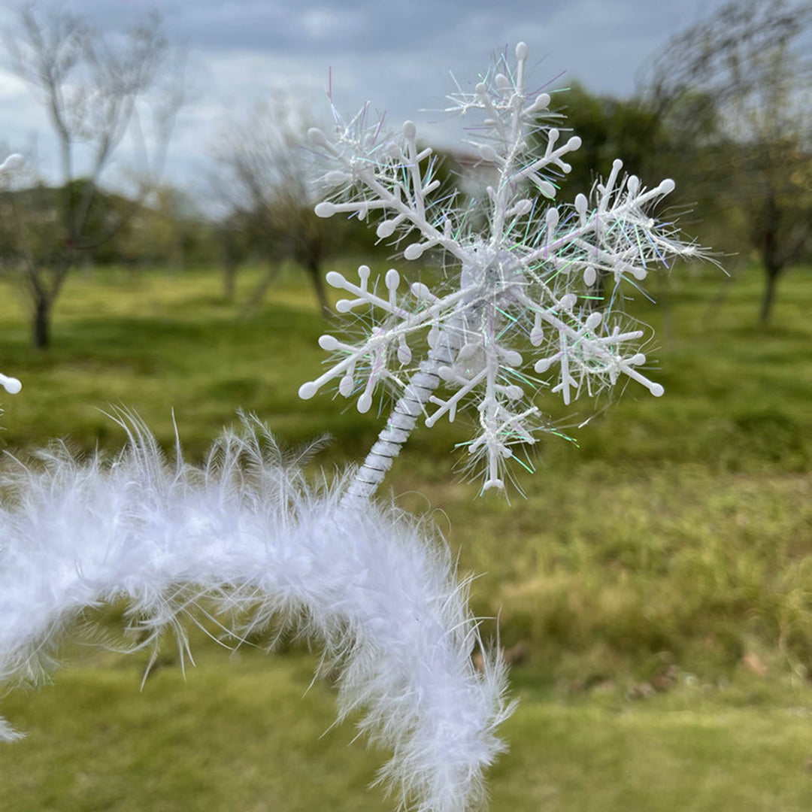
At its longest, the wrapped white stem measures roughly 5.0 centimeters.
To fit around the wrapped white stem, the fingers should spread 0.6 centimeters.
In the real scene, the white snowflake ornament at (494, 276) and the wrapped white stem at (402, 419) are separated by 4.2 centimeters, point to point.
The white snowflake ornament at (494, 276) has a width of 8.5 centimeters.
